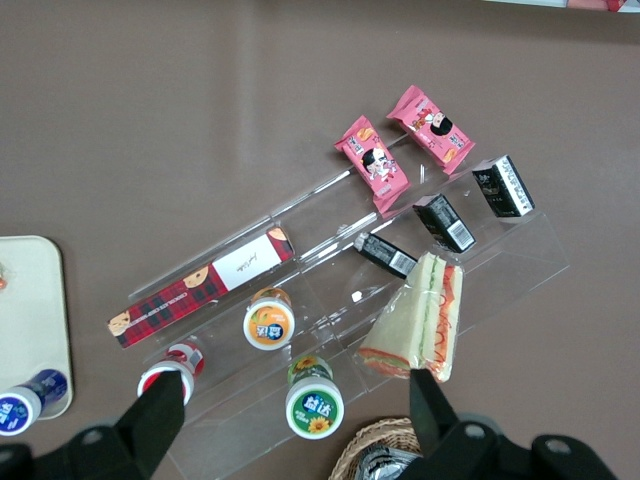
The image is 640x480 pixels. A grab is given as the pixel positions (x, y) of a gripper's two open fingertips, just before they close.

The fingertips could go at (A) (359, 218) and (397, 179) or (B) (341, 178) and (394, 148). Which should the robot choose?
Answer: B

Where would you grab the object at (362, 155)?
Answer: [[351, 185], [390, 148]]

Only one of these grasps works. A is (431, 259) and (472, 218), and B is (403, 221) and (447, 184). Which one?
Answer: B

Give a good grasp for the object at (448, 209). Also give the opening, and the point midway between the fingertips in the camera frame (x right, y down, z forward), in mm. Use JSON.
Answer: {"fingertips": [[416, 235], [468, 214]], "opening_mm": 73, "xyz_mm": [148, -20, 481]}

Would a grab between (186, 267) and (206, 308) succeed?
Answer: Yes

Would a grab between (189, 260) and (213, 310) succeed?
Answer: Yes

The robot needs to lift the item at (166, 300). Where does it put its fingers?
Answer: [[193, 260], [219, 304]]

